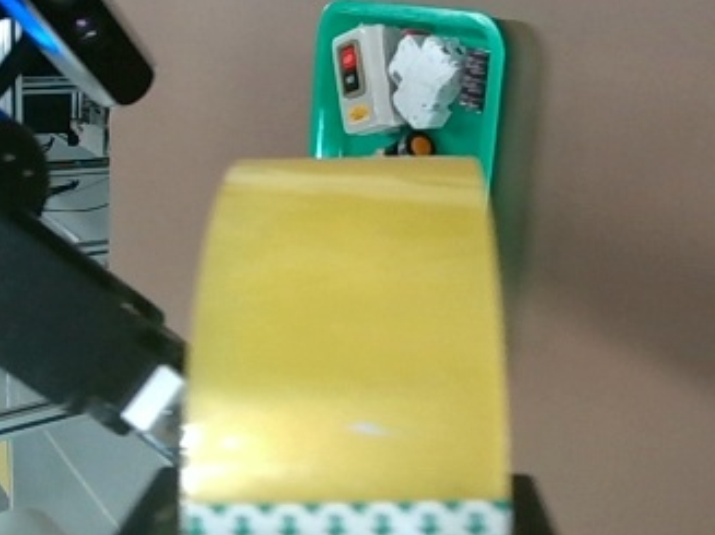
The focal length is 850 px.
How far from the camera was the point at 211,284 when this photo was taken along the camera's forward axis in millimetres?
142

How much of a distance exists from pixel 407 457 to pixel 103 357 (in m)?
0.131

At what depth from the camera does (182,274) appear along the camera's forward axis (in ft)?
4.171

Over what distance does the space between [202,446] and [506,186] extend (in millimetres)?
642

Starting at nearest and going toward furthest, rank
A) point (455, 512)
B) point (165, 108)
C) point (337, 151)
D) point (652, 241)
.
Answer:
point (455, 512) → point (652, 241) → point (337, 151) → point (165, 108)

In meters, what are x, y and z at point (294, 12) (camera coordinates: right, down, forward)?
(-0.072, -0.294, 0.960)

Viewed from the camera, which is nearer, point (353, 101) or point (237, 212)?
point (237, 212)

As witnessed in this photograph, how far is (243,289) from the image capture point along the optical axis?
14.0 centimetres

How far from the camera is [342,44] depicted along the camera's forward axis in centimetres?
81.7

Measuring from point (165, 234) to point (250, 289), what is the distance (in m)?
1.194

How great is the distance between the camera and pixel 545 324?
0.736 m

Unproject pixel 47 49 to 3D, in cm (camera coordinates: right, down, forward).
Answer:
(-9.5, -6.7, 26.1)

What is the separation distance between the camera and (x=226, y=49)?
1.089 m

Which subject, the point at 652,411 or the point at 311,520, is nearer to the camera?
the point at 311,520

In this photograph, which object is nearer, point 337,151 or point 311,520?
point 311,520

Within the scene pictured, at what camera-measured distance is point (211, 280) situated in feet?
0.466

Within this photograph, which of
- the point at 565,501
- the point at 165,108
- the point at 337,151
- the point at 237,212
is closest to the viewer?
the point at 237,212

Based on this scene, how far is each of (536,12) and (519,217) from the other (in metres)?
0.177

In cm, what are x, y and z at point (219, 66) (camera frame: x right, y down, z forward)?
(-18.0, -26.6, 111.0)

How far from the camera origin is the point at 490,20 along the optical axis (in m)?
0.696

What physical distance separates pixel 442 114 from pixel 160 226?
66.9 centimetres

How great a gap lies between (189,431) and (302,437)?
18mm

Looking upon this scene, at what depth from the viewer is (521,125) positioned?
2.369ft
